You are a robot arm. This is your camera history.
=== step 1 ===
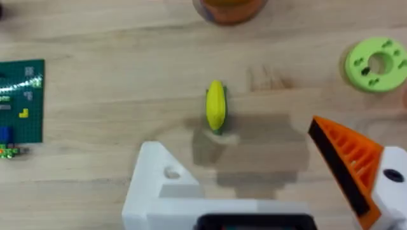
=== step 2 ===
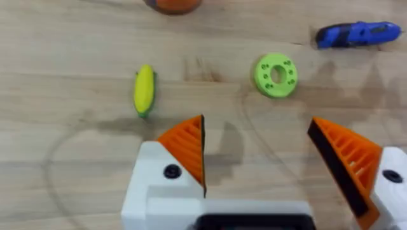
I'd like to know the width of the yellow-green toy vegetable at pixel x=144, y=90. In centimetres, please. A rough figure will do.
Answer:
Looks like 4 cm.
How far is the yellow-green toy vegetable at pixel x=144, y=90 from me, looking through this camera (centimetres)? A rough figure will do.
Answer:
I'd estimate 39 cm.
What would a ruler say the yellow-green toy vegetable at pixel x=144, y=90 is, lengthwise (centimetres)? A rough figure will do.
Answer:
Somewhere around 9 cm.
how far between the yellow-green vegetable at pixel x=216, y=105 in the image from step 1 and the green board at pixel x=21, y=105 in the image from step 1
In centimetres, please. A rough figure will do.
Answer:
Roughly 38 cm in a straight line.
